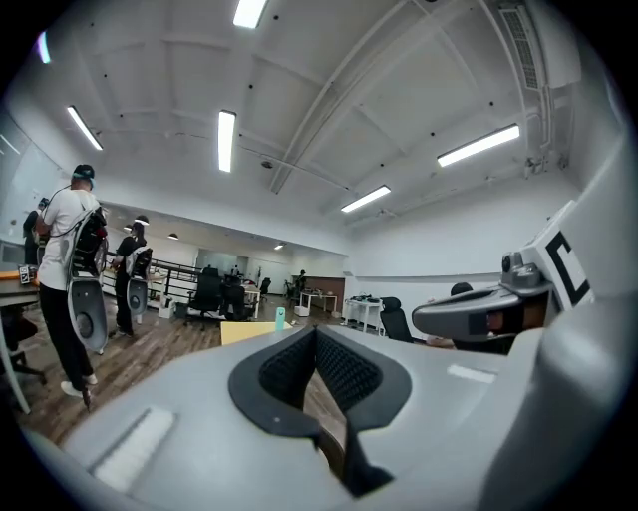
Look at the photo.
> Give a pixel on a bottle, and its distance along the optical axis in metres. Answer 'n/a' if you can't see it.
(280, 318), 1.04 meters
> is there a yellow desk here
yep
